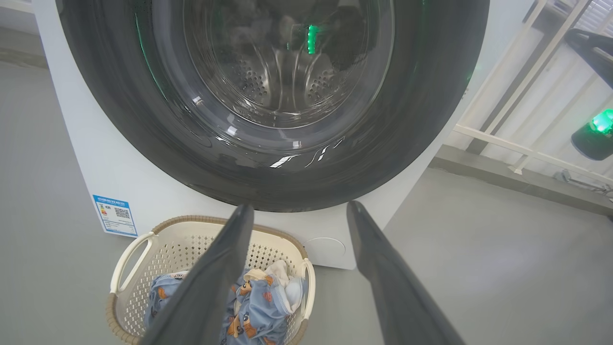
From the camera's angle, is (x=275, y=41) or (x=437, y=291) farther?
(x=437, y=291)

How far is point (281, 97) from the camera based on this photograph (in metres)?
0.378

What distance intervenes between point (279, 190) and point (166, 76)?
22.5 centimetres

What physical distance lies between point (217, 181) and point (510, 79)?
54.44 inches

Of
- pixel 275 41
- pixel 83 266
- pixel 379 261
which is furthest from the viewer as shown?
pixel 83 266

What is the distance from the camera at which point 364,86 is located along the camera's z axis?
13.29 inches

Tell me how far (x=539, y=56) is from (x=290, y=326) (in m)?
1.442

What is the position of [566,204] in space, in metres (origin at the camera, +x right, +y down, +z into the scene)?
(1.412, 0.201, 1.217)

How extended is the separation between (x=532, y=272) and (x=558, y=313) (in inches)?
5.35

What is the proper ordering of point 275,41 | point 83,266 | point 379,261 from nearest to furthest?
point 379,261, point 275,41, point 83,266

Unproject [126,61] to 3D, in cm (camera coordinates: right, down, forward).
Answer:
(-22.0, -13.1, 28.3)

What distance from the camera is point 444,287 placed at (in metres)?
0.620

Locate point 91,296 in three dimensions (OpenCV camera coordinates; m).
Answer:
(-0.376, 0.227, 0.397)

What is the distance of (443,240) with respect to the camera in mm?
777

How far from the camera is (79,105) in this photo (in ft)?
1.068

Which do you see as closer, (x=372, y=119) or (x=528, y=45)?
(x=372, y=119)

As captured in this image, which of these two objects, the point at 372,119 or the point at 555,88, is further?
the point at 555,88

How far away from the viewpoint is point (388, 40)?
29.1 centimetres

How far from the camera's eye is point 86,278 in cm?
41.9

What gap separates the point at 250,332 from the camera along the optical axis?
0.358 m

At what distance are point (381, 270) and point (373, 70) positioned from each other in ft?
0.991

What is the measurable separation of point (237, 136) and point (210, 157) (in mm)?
53

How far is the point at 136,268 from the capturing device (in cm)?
35.6
